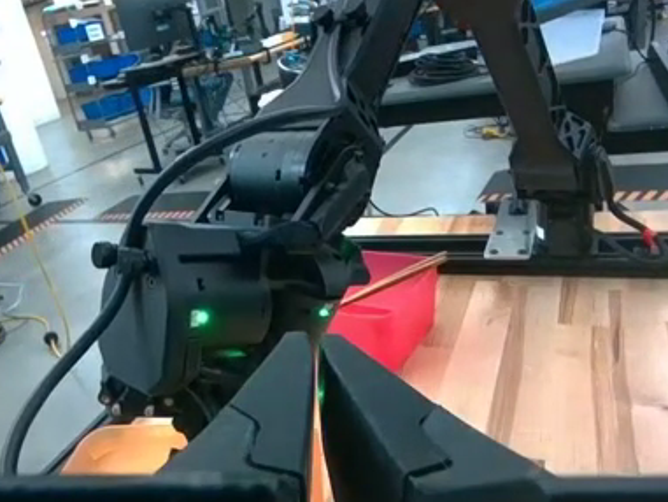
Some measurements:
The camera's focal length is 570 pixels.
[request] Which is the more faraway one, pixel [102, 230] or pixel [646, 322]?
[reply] Pixel [102, 230].
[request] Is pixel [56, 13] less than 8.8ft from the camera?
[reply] No.
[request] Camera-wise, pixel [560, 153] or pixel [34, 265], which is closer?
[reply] Pixel [560, 153].
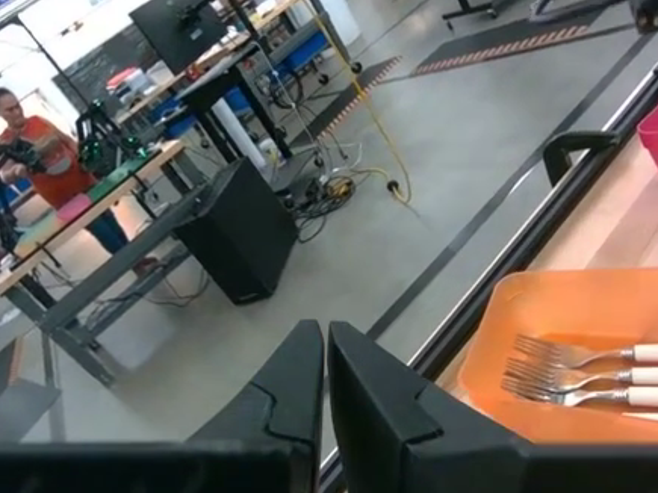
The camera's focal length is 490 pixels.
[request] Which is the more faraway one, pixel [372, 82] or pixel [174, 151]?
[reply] Pixel [372, 82].
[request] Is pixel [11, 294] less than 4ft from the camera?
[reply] No.
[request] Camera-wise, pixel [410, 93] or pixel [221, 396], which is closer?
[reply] Pixel [221, 396].
